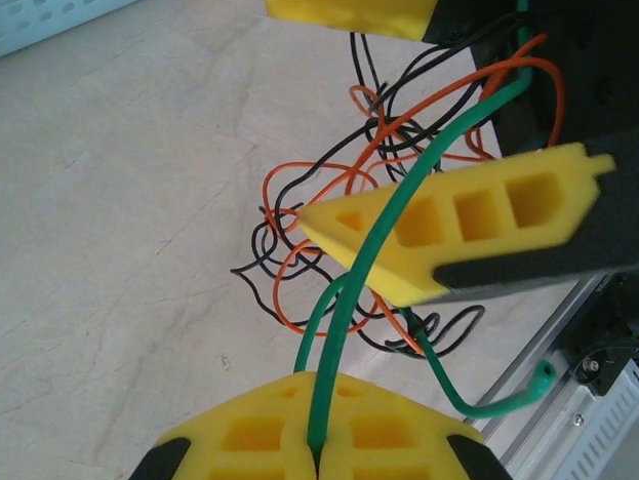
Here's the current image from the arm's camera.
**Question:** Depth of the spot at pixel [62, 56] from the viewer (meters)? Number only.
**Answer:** 0.268

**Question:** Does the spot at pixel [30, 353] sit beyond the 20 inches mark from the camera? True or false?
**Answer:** false

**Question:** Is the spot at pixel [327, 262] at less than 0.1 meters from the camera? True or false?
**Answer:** false

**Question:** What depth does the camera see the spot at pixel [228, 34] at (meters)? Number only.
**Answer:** 0.315

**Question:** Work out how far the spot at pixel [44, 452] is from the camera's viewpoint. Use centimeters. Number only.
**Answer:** 22.9

